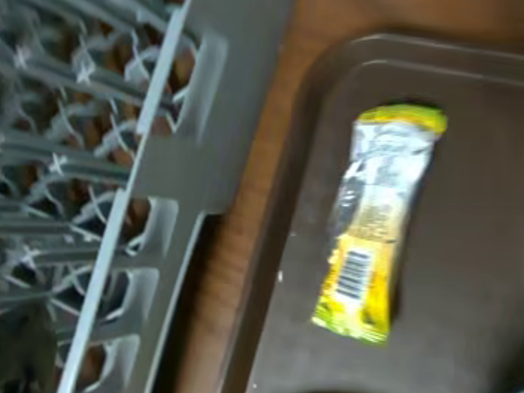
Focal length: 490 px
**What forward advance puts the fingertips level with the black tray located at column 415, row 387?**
Roughly 12.5 centimeters

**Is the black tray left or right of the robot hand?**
Right

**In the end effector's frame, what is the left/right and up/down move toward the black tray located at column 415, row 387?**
7.2 centimeters right / 15.5 centimeters down

